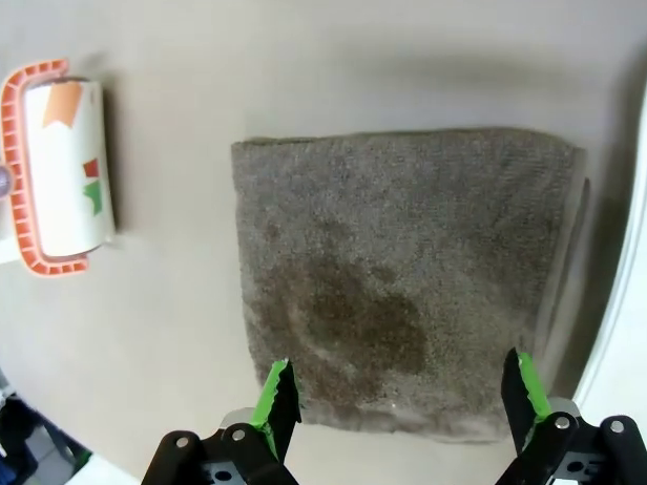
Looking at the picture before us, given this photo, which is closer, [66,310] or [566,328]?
[566,328]

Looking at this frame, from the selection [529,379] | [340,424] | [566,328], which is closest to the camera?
[529,379]

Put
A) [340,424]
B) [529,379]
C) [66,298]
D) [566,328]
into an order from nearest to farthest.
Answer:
[529,379], [566,328], [340,424], [66,298]

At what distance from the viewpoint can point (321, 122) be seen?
0.565ft

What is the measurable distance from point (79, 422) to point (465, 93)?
535 mm

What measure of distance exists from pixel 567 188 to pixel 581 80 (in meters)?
0.05

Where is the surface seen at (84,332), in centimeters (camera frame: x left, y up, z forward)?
(22.1, -8.1, 30.0)

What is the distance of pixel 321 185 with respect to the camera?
16.4 cm

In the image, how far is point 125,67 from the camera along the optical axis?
0.20 meters

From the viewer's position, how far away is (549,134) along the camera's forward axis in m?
0.14

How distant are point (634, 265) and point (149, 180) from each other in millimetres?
269

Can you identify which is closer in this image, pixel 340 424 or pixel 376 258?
pixel 376 258

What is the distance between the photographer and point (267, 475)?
7.5cm

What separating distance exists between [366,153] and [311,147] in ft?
0.08

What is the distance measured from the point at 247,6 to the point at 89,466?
2.424ft

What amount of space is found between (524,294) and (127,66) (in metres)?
0.25

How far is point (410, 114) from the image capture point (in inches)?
6.21

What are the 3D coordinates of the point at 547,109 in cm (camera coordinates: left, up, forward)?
(-9.4, 5.7, 13.5)

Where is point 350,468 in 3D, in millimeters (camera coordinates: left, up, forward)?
(-19, -156, 232)

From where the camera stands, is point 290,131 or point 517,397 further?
point 290,131

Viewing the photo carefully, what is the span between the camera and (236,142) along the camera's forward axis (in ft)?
0.57

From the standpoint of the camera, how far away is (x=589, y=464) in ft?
0.23

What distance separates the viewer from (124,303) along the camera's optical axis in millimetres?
261
